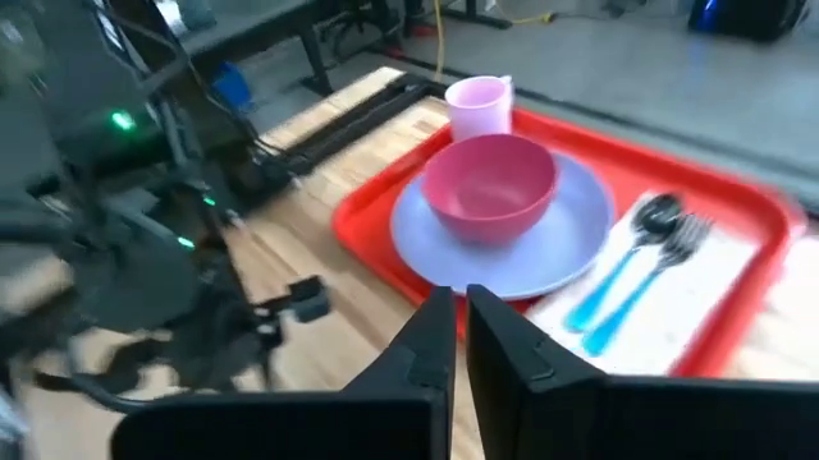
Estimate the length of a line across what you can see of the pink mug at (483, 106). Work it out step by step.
Real span ≈ 8.8 cm
Opposite edges: (449, 111), (512, 102)
Span in the image = √((512 − 449)² + (111 − 102)²) = 64 px
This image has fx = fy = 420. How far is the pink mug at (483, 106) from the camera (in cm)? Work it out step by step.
Distance = focal length × real span / span in the image = 420 × 8.8 / 64 = 57.8 cm
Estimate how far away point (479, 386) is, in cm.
8.6
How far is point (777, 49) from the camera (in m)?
2.304
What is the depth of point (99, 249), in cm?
22.6
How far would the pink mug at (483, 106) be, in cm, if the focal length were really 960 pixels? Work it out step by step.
Distance = focal length × real span / span in the image = 960 × 8.8 / 64 = 132.0 cm
